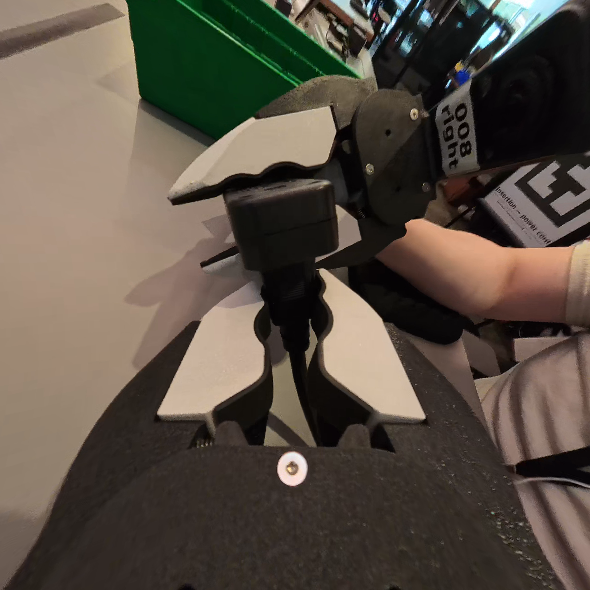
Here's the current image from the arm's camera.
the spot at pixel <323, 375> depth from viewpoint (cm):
7
